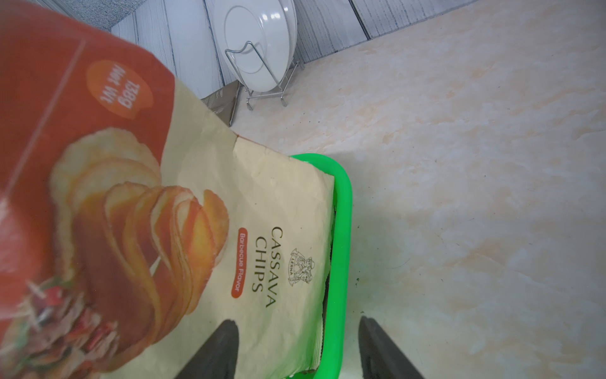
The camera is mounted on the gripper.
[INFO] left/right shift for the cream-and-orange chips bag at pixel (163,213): left 7.8 cm
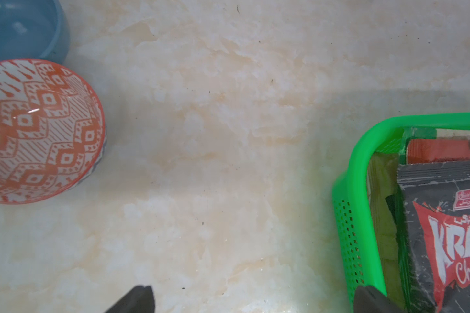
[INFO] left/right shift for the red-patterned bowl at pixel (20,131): left 21.1 cm
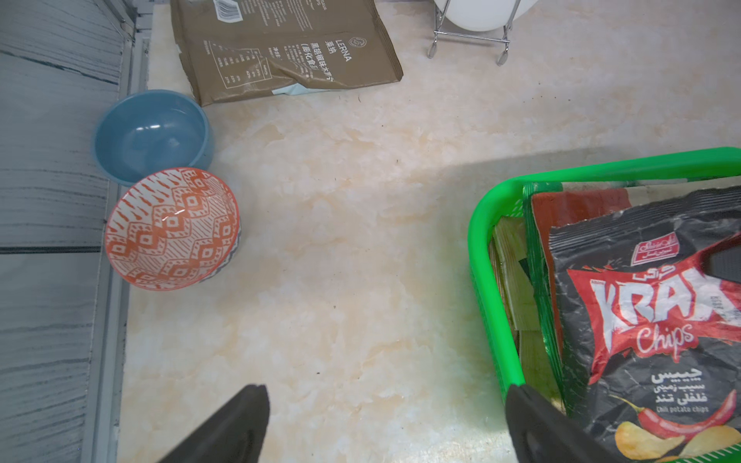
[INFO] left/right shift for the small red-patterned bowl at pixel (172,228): left 22.0 cm
